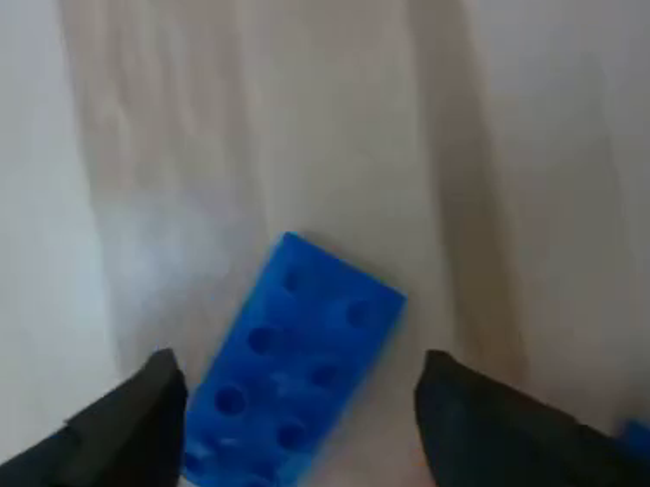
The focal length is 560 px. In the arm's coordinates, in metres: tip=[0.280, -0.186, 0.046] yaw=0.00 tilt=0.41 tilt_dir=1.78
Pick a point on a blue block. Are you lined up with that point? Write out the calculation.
Blue block: at (293, 375)
Spot straight below the gripper: (299, 374)
Offset right in the image ≈ -0.002 m
Offset up in the image ≈ -0.001 m
Image right, in the arm's axes = (cos(yaw), sin(yaw)) = (cos(0.00), sin(0.00)) = (1.000, 0.000)
Image up, in the arm's axes = (-sin(yaw), cos(yaw)) = (0.000, 1.000)
Move = offset right × image right + offset up × image up = -0.002 × (1.000, 0.000) + (-0.001) × (0.000, 1.000) = (-0.002, -0.001) m
New position = tip + move = (0.280, -0.186) + (-0.002, -0.001) = (0.278, -0.187) m
Distance to move = √((-0.002)² + (-0.001)²) = 0.002 m
Lined up (within 0.02 m)? 0.002 < 0.02, so yes
